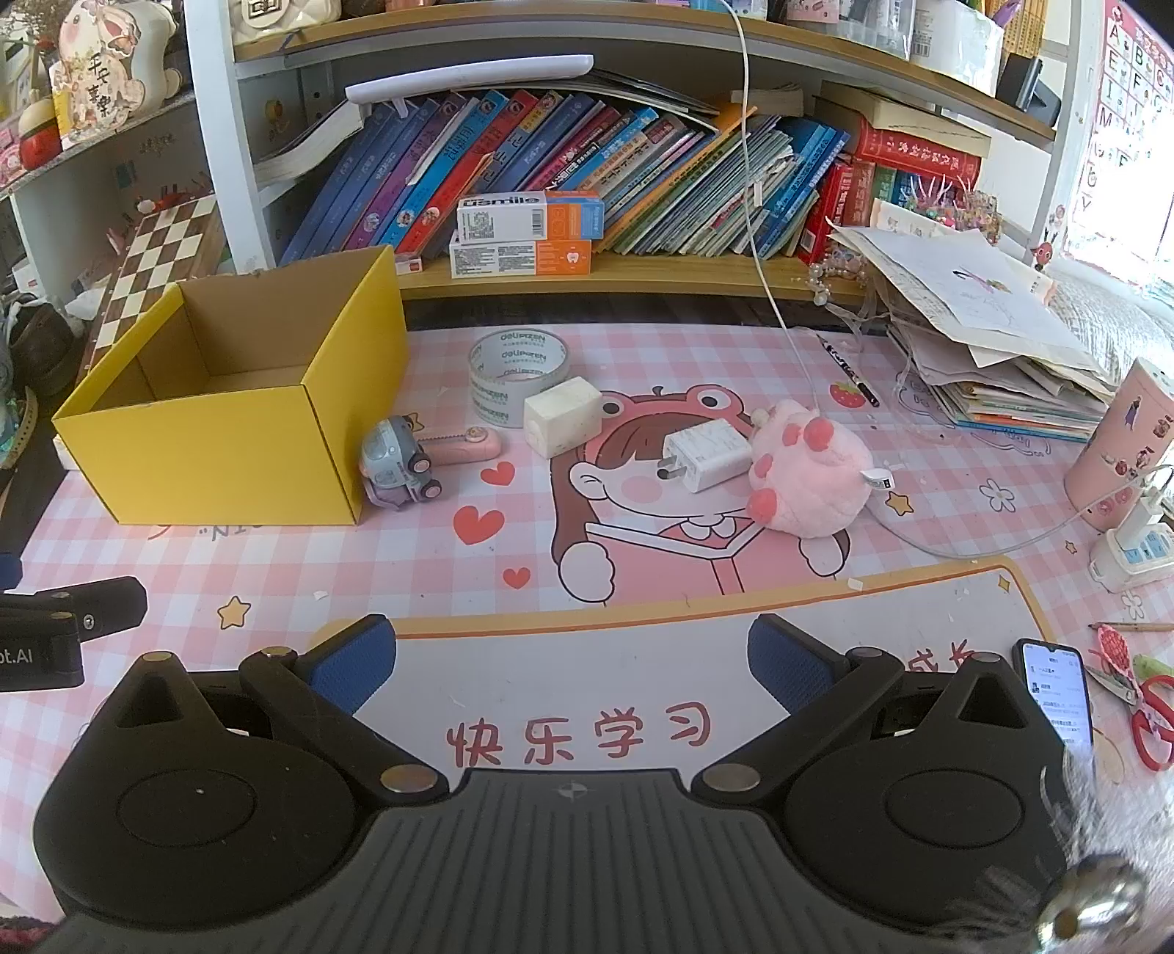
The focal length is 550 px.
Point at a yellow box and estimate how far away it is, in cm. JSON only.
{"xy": [238, 398], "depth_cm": 27.4}
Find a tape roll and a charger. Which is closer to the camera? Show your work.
Tape roll: pixel (515, 365), depth ≈ 47.9 cm
Charger: pixel (711, 452), depth ≈ 37.6 cm
Comparison: 37.6 < 47.9
Closer to the camera: charger
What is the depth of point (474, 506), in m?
0.38
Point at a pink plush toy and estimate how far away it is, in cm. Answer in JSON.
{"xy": [808, 485], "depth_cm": 32.1}
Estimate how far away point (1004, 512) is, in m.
0.37
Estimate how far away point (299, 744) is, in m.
0.06
